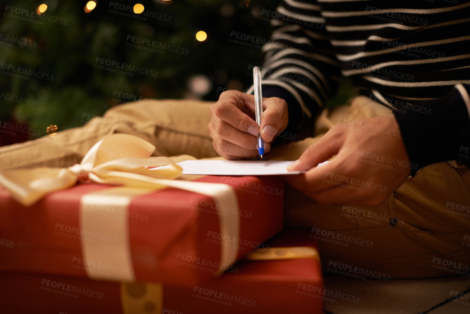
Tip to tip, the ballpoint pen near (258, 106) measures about 13.9 cm.
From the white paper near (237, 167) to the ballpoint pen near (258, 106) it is 11.0 cm.
